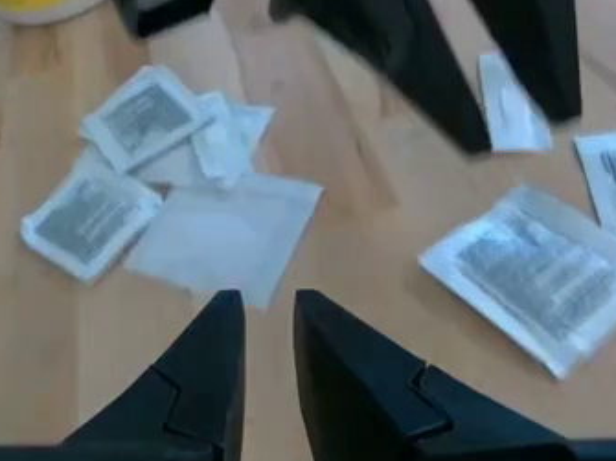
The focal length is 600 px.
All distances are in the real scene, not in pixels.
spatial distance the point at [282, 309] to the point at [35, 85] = 217 millimeters
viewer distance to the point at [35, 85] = 327 millimeters
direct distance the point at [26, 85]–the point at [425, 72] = 257 millimeters
